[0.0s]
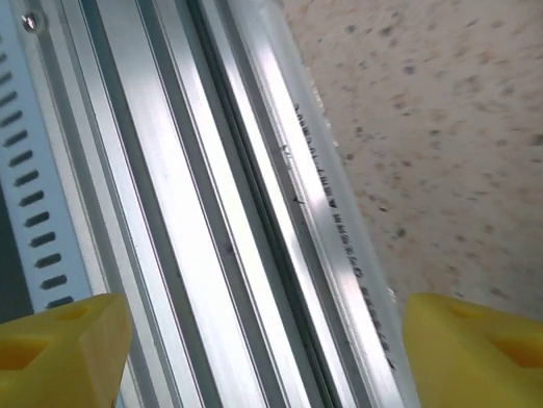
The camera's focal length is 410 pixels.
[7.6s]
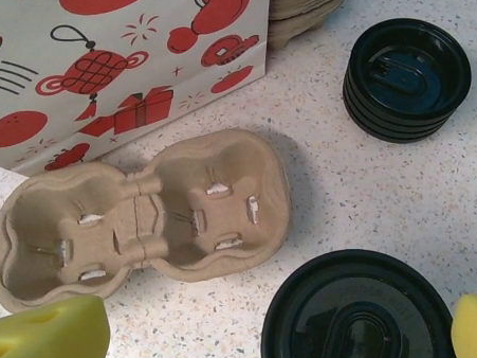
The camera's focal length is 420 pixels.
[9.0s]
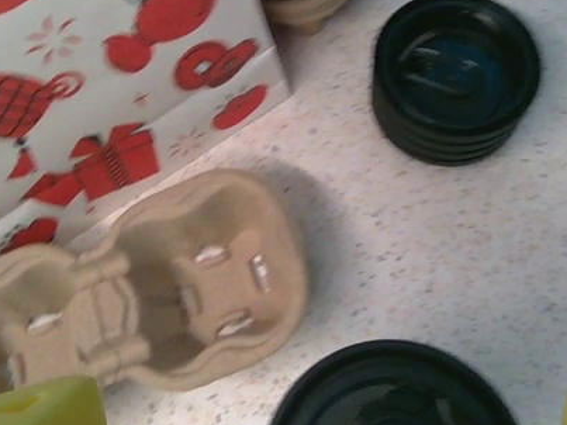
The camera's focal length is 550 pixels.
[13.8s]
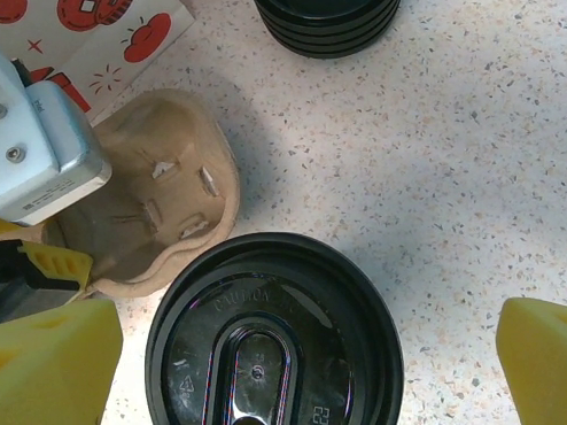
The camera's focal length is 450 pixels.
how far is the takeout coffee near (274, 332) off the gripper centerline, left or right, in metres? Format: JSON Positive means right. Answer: {"right_m": -0.010}
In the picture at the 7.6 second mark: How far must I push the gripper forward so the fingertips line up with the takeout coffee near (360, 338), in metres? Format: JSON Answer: {"result_m": 0.058}
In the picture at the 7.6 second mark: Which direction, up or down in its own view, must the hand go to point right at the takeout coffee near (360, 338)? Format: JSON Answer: {"result": "down"}
